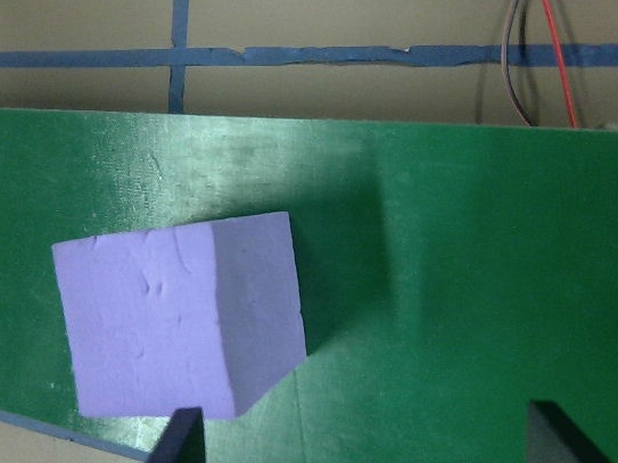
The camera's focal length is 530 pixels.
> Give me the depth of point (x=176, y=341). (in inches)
6.4
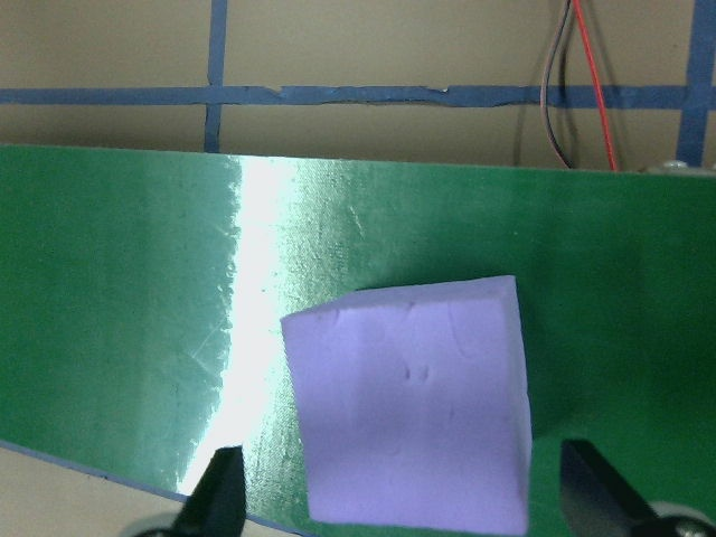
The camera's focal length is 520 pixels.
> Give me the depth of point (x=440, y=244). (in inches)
7.3
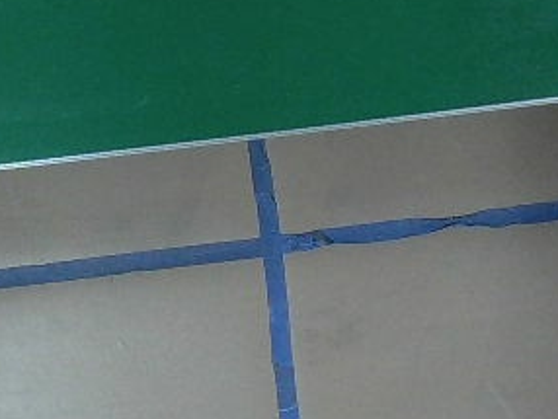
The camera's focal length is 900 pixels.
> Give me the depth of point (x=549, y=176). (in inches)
18.5
